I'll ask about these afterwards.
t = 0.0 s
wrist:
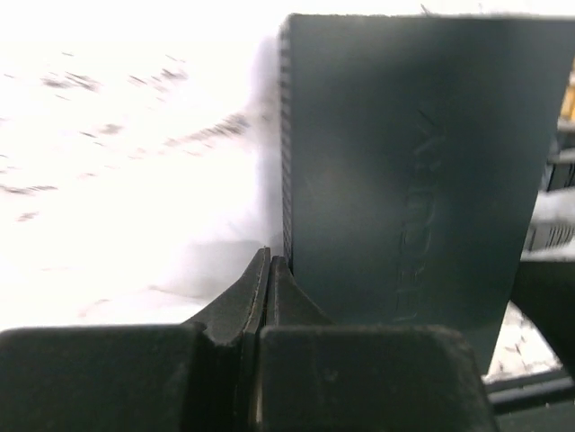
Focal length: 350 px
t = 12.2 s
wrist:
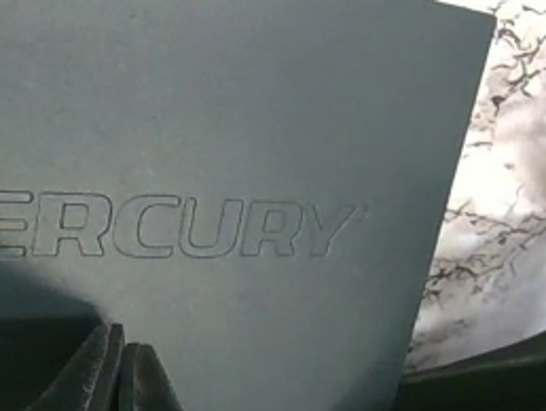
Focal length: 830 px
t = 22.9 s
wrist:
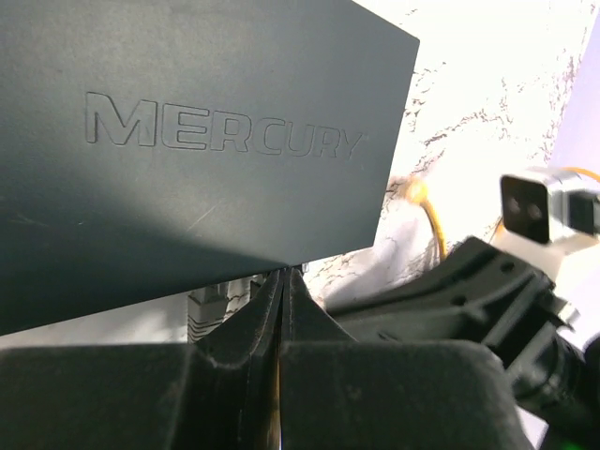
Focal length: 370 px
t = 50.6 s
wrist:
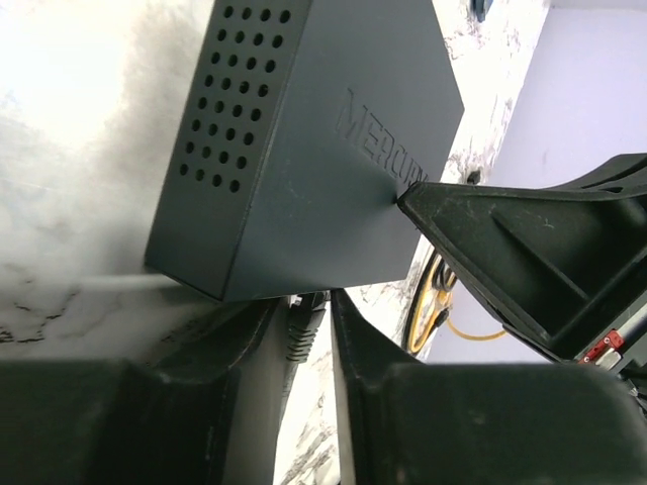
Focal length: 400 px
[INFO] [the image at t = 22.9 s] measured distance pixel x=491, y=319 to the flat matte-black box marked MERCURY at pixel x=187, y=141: 0.18 m
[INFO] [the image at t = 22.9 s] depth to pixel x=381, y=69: 0.15 m
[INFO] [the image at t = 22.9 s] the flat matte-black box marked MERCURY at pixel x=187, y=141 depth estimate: 0.10 m
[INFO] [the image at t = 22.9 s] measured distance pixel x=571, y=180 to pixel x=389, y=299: 0.12 m
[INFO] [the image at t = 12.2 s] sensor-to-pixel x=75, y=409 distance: 0.10 m
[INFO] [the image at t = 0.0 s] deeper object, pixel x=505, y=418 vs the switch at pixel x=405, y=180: pixel x=505, y=418
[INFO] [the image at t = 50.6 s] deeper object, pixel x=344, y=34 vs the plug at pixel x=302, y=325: the plug at pixel x=302, y=325
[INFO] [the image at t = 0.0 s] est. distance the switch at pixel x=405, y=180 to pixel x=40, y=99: 0.13 m
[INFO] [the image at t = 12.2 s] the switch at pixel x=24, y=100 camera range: 0.12 m
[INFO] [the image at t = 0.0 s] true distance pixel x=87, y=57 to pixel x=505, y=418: 0.31 m
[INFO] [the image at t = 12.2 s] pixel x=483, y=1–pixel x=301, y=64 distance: 0.09 m
